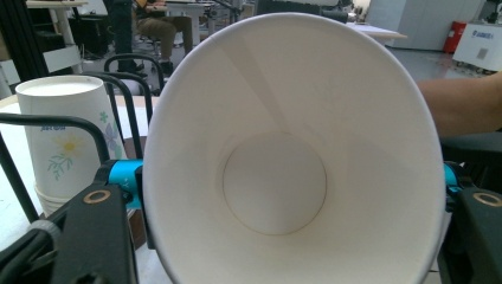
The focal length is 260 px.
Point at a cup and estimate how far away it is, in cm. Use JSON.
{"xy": [284, 147], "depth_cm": 10.8}
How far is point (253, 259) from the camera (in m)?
0.08
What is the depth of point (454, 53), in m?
4.46
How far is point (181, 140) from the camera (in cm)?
7.8
